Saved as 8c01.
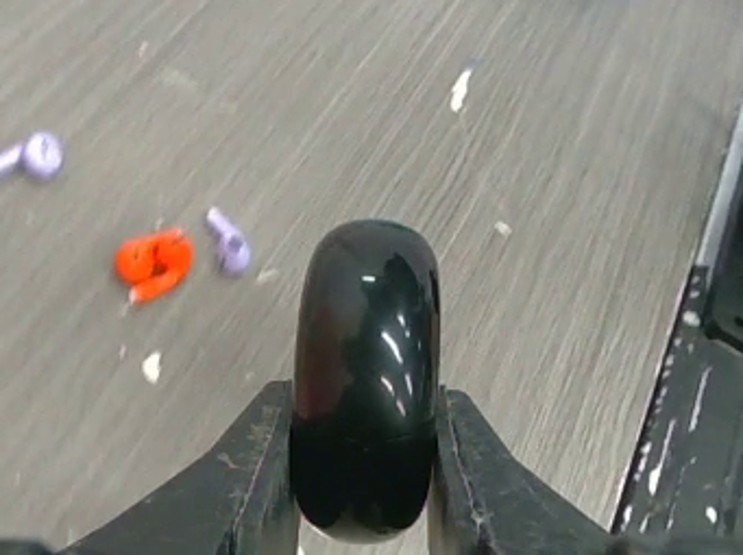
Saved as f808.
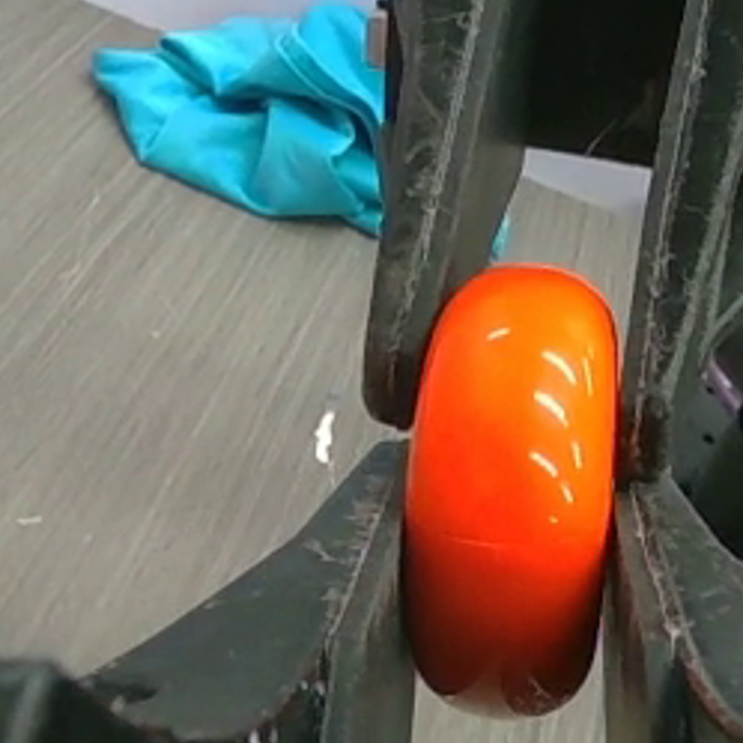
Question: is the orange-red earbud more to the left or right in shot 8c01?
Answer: left

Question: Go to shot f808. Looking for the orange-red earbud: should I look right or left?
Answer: right

